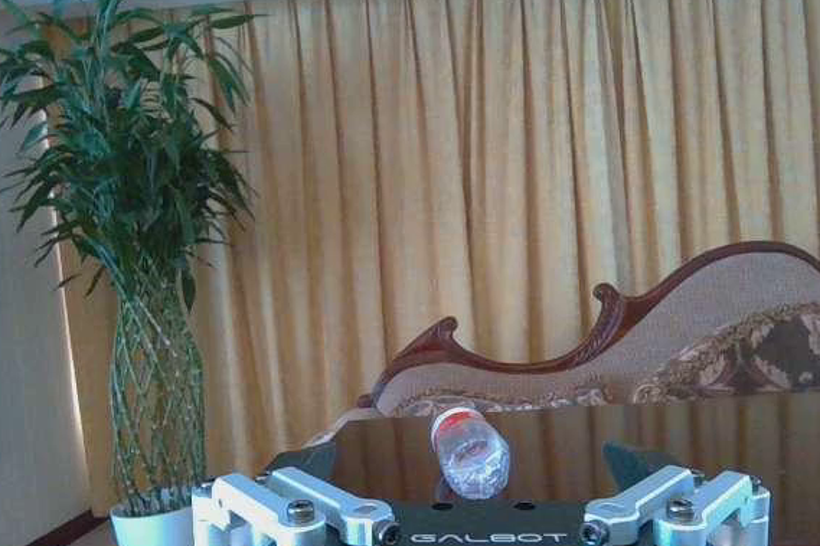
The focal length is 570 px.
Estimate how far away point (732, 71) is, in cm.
246.1
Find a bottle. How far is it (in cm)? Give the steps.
Pixel: (471, 455)
Edge pixels: (439, 464), (506, 440)
Apparent span = √((506 − 439)² + (464 − 440)²) = 71 px
Physical span ≈ 6.4 cm
Distance = focal length × physical span / apparent span = 570 × 6.4 / 71 = 51.4 cm
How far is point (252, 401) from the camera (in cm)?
260.5
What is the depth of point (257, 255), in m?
2.58
